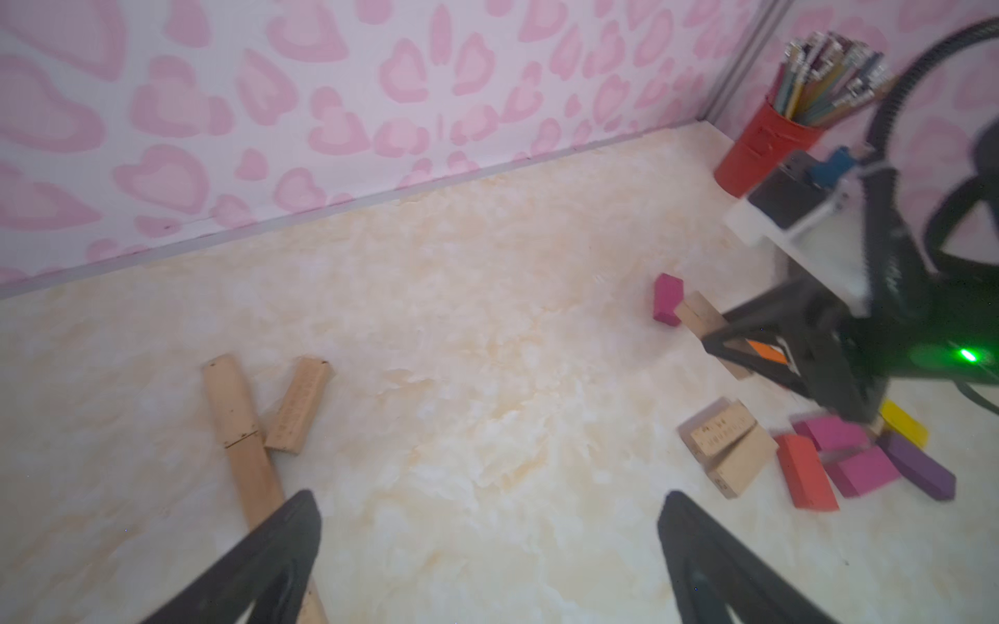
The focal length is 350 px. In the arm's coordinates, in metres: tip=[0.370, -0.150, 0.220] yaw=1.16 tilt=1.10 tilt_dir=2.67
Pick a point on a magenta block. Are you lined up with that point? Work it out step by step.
Magenta block: at (834, 434)
Where the gripper would land if it went straight down: (453, 553)
Error right in the image ~ 0.369 m
Error up in the image ~ 0.093 m
Image right, in the arm's axes = (cos(yaw), sin(yaw)) = (cos(1.16), sin(1.16)) = (0.399, 0.917)
Image up, in the arm's axes = (-sin(yaw), cos(yaw)) = (-0.917, 0.399)
Move = error right * image right + error up * image up = 0.369 * (0.399, 0.917) + 0.093 * (-0.917, 0.399) = (0.062, 0.375) m
Goal = tip + move = (0.370, -0.150) + (0.062, 0.375) = (0.432, 0.225) m
Distance to move = sqrt(0.062**2 + 0.375**2) = 0.380 m
Lined up (within 0.02 m)? 0.380 >= 0.02, so no
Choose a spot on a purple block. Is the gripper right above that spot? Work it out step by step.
Purple block: at (865, 471)
Where the gripper would land if it went straight down: (453, 553)
Error right in the image ~ 0.381 m
Error up in the image ~ 0.062 m
Image right, in the arm's axes = (cos(yaw), sin(yaw)) = (cos(1.16), sin(1.16)) = (0.399, 0.917)
Image up, in the arm's axes = (-sin(yaw), cos(yaw)) = (-0.917, 0.399)
Move = error right * image right + error up * image up = 0.381 * (0.399, 0.917) + 0.062 * (-0.917, 0.399) = (0.095, 0.374) m
Goal = tip + move = (0.370, -0.150) + (0.095, 0.374) = (0.465, 0.224) m
Distance to move = sqrt(0.095**2 + 0.374**2) = 0.386 m
Lined up (within 0.02 m)? 0.386 >= 0.02, so no
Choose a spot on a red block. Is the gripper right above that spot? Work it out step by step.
Red block: at (809, 488)
Where the gripper would land if it went straight down: (453, 553)
Error right in the image ~ 0.315 m
Error up in the image ~ 0.047 m
Image right, in the arm's axes = (cos(yaw), sin(yaw)) = (cos(1.16), sin(1.16)) = (0.399, 0.917)
Image up, in the arm's axes = (-sin(yaw), cos(yaw)) = (-0.917, 0.399)
Move = error right * image right + error up * image up = 0.315 * (0.399, 0.917) + 0.047 * (-0.917, 0.399) = (0.083, 0.308) m
Goal = tip + move = (0.370, -0.150) + (0.083, 0.308) = (0.453, 0.158) m
Distance to move = sqrt(0.083**2 + 0.308**2) = 0.319 m
Lined up (within 0.02 m)? 0.319 >= 0.02, so no
